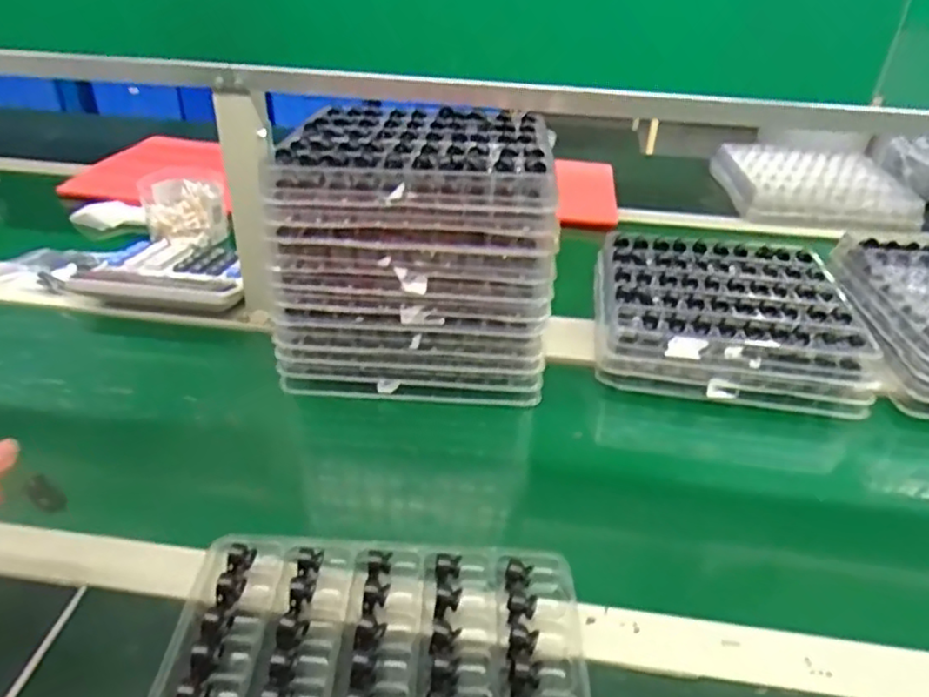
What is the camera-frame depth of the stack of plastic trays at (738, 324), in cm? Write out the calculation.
Edges: (593, 312), (878, 348)
Physical size across the line of sight ~ 32.4 cm
Apparent size = sqrt((878 - 593)**2 + (348 - 312)**2) = 287 px
Focal length ~ 680 px
Depth = focal length * physical size / apparent size = 680 * 32.4 / 287 = 76.8 cm
